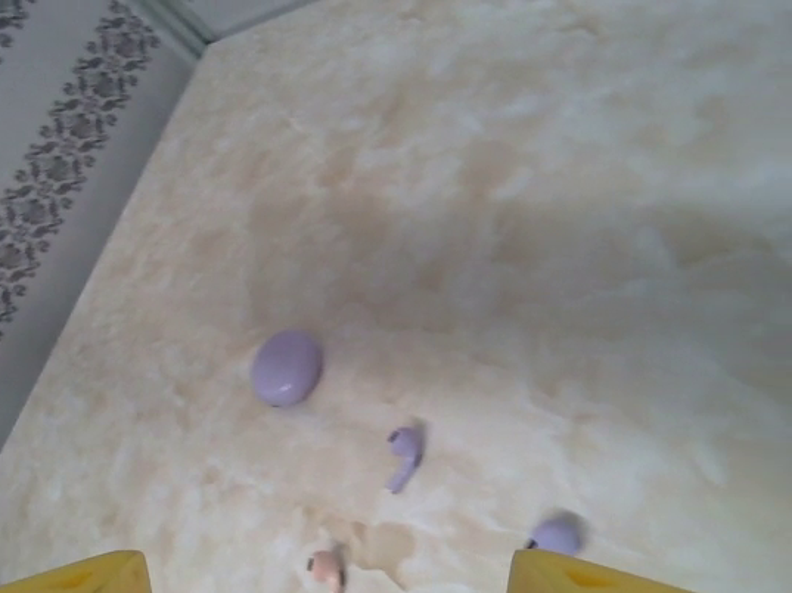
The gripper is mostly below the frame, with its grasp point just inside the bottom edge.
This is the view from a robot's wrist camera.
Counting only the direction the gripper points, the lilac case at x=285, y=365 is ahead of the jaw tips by 25 cm.
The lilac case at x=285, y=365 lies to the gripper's left.
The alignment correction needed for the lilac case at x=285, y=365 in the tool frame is 2 cm left and 8 cm down.
